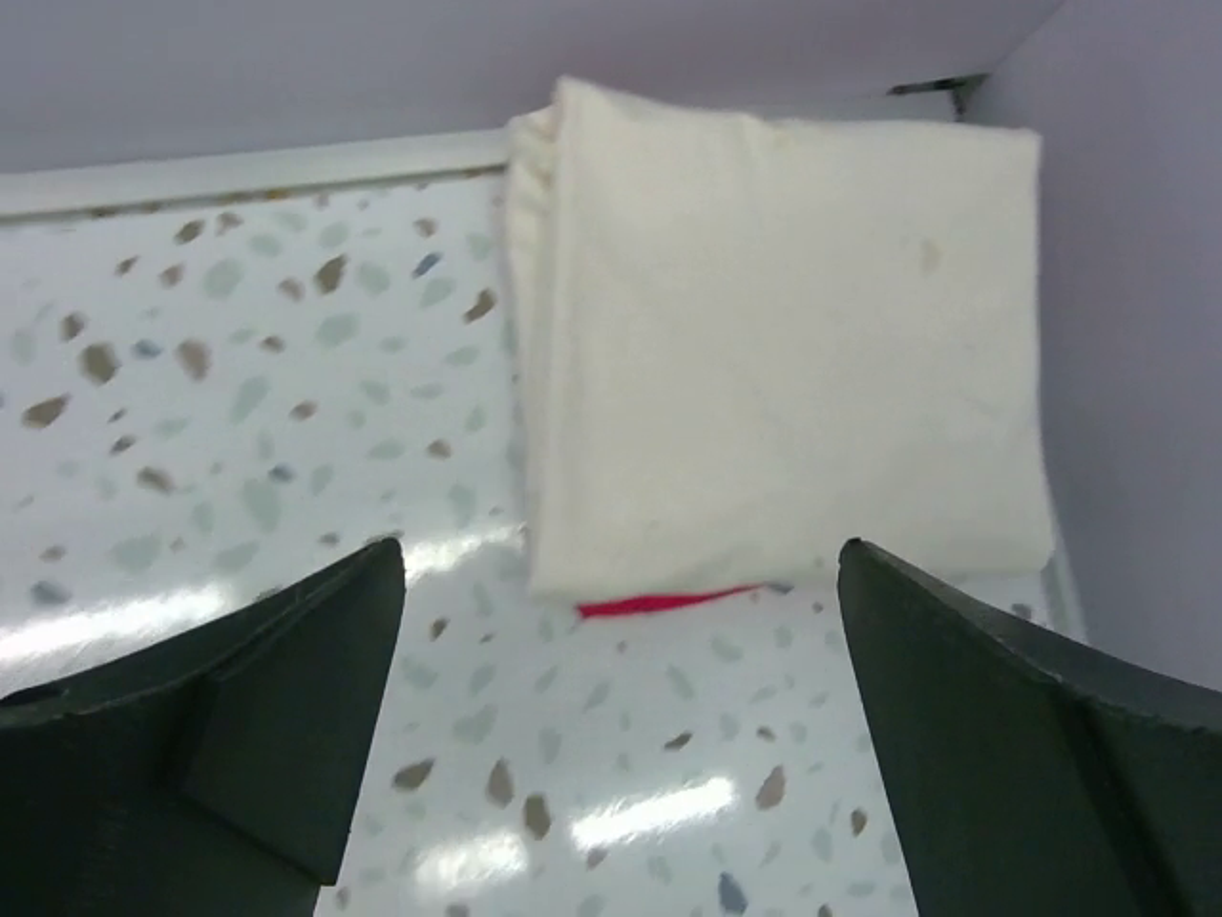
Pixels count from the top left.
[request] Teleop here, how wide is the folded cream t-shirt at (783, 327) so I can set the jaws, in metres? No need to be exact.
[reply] I'd say 0.26 m.
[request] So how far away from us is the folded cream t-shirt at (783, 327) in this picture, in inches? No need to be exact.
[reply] Roughly 14 in.
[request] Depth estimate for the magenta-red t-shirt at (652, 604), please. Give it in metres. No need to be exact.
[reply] Roughly 0.36 m from the viewpoint.
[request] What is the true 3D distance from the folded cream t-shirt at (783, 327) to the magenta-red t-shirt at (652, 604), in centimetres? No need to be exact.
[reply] The distance is about 15 cm.
